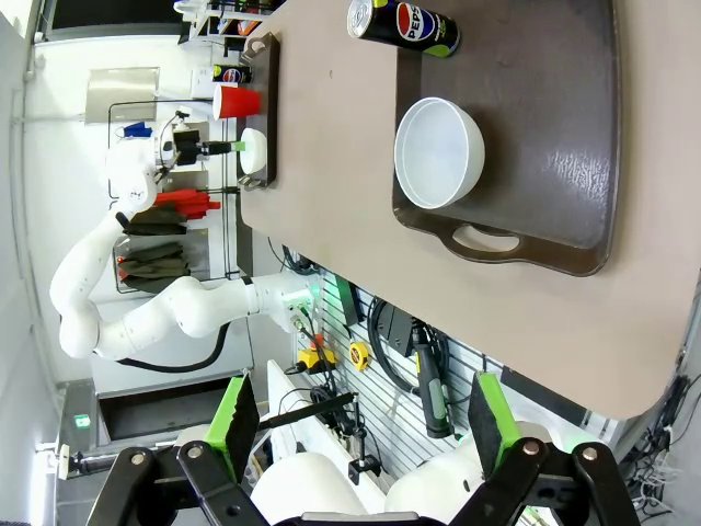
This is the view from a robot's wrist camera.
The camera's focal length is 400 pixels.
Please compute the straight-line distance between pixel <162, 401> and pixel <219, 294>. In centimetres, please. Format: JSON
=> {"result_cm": 430.4}
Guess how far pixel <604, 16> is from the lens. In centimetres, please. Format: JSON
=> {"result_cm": 24.1}
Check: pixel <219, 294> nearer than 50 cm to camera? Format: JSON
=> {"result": false}
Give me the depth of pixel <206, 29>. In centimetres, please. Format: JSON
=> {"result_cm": 252.7}
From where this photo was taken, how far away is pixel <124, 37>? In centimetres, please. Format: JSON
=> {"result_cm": 282.8}
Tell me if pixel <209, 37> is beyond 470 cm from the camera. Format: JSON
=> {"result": false}
